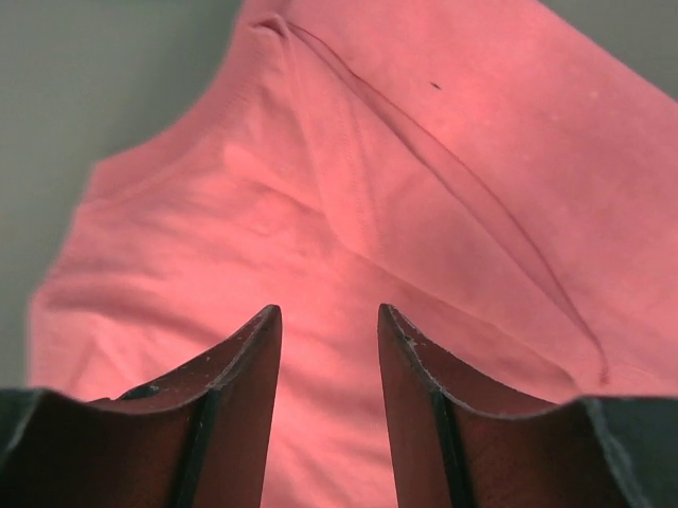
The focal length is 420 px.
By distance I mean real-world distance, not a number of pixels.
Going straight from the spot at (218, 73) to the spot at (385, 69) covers 92 mm.
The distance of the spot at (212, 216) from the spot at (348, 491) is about 153 mm.
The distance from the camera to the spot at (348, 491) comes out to 193 mm.
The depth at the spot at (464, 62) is 196 mm.
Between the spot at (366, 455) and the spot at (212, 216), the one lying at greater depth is the spot at (212, 216).
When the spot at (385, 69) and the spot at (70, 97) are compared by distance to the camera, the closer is the spot at (385, 69).
